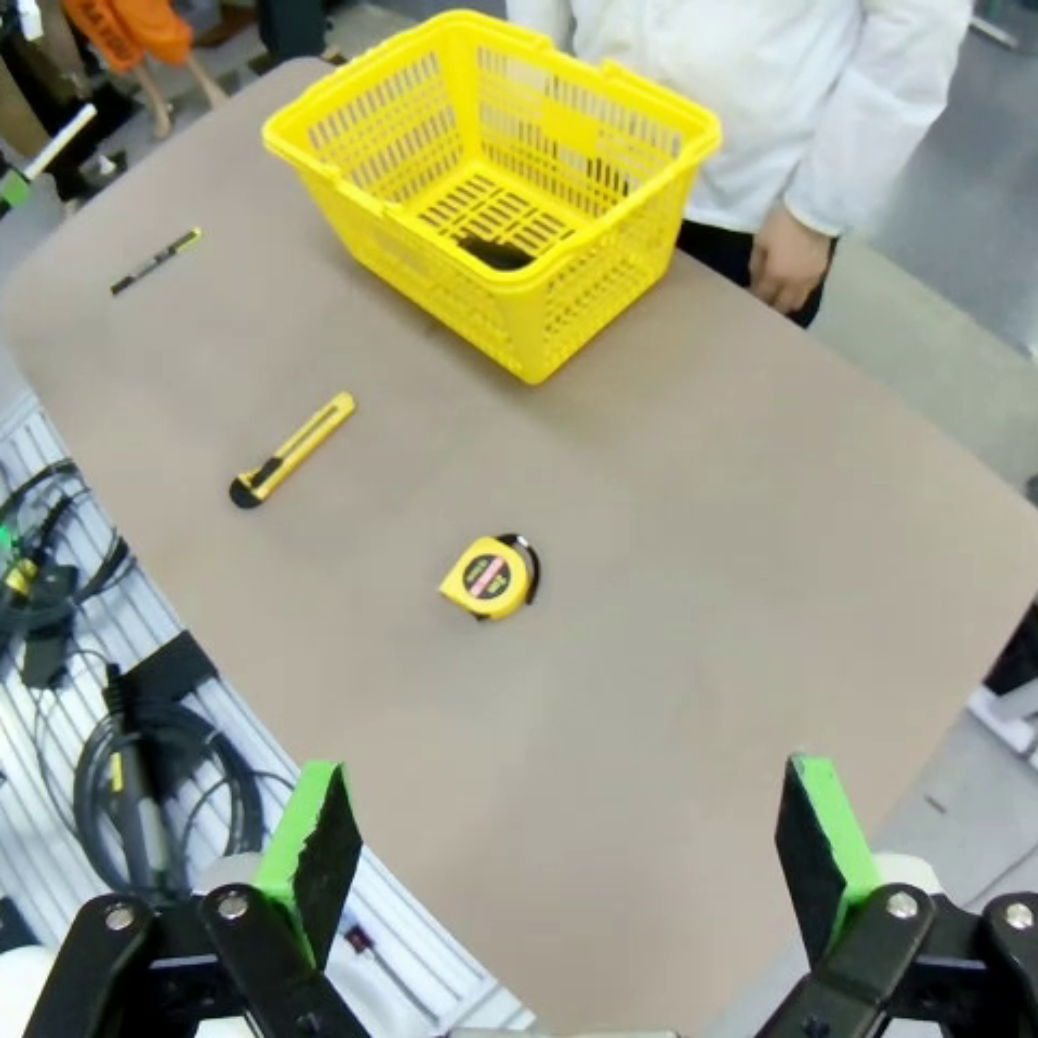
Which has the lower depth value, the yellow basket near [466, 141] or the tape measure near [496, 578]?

the tape measure

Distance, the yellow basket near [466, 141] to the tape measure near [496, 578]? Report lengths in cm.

~51 centimetres

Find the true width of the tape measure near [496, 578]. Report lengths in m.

~0.06 metres

